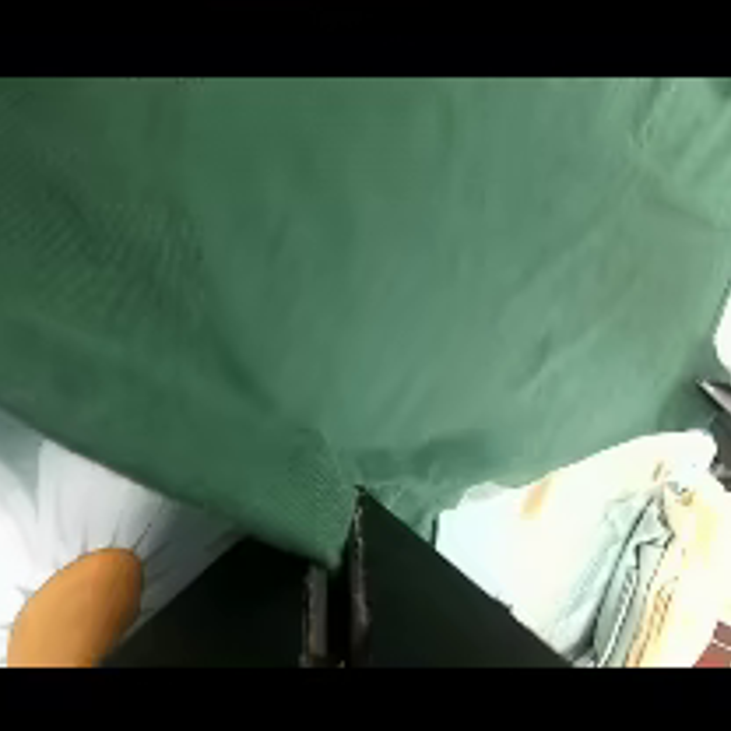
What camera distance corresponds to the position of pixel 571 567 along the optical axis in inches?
23.63

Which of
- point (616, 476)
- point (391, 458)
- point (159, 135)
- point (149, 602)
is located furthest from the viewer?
point (616, 476)

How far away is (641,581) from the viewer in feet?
2.44

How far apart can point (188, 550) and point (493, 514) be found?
22.6 cm

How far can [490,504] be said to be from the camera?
0.41 metres

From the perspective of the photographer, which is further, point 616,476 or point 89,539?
point 616,476

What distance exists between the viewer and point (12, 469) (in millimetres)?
167

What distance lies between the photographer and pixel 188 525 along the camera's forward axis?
0.723ft

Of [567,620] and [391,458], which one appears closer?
[391,458]

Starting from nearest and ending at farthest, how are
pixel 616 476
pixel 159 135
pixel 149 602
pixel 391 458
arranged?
1. pixel 159 135
2. pixel 149 602
3. pixel 391 458
4. pixel 616 476

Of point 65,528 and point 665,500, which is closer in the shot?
point 65,528

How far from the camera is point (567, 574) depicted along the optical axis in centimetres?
60.1

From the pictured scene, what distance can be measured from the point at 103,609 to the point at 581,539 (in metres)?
0.45

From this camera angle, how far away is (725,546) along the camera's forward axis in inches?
30.66

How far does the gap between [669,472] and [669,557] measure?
0.08 m

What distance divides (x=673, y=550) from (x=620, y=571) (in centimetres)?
4.8

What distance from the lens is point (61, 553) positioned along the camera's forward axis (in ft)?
0.61

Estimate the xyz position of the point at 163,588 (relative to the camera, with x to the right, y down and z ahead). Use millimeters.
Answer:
(-53, 59, 221)

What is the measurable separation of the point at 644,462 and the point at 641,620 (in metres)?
0.17

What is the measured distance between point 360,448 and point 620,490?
0.40 meters

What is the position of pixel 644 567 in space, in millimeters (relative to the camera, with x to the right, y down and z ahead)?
(245, 178, 743)

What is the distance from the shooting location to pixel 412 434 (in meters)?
0.31

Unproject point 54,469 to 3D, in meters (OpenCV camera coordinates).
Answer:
(-0.065, 0.022, 0.176)
